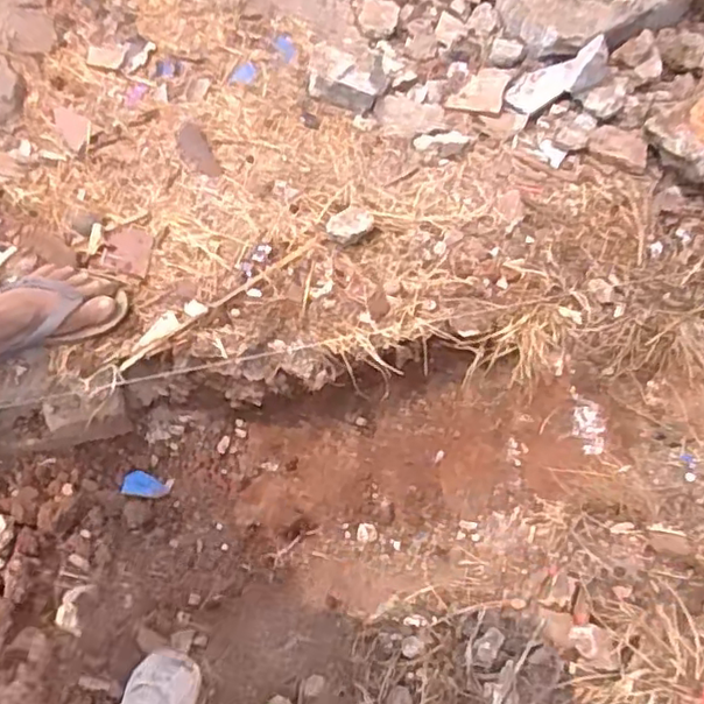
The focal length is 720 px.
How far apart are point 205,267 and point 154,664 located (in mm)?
683

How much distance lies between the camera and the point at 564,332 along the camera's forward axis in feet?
3.561

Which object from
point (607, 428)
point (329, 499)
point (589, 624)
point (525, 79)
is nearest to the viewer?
point (589, 624)

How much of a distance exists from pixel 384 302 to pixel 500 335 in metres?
0.180

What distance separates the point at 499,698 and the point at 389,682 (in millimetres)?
128

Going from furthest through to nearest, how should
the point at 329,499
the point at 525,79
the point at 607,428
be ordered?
the point at 525,79
the point at 329,499
the point at 607,428

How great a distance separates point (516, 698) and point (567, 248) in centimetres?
69.4

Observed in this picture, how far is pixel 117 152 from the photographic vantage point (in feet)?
4.128

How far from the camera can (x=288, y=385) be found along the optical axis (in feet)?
3.675

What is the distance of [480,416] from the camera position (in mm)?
1168

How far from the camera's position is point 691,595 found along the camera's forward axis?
0.764 m

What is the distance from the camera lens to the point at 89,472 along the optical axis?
1.142 metres

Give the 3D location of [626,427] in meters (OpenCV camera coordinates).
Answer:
(0.402, 0.113, 1.056)

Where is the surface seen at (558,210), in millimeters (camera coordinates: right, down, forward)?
(335, -224, 1202)

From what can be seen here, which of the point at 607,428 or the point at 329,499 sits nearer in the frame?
the point at 607,428

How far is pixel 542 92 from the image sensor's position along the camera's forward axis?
4.261ft

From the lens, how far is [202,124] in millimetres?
1274

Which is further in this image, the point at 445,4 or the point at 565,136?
the point at 445,4

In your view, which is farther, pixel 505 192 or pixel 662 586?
pixel 505 192

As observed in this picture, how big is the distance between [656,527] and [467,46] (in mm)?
930

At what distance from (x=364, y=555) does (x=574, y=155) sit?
73.7 cm

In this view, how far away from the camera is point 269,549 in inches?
44.51

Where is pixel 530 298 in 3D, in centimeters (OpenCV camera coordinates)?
(26.9, -7.6, 110.1)
